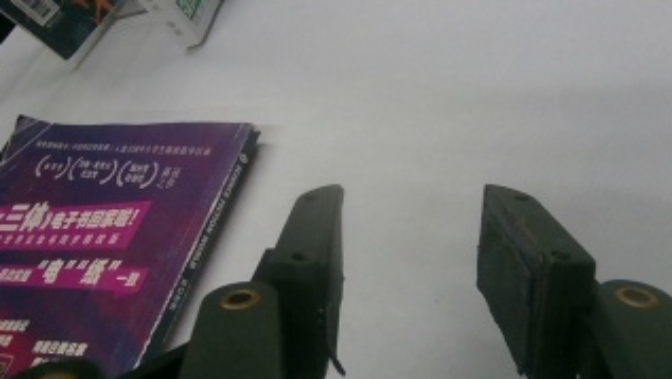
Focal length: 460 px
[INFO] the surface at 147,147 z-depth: 232 millimeters
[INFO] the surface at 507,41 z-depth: 178 millimeters
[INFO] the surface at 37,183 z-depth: 263 millimeters
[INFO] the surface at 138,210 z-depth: 210 millimeters
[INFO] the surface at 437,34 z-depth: 198 millimeters
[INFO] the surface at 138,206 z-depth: 212 millimeters
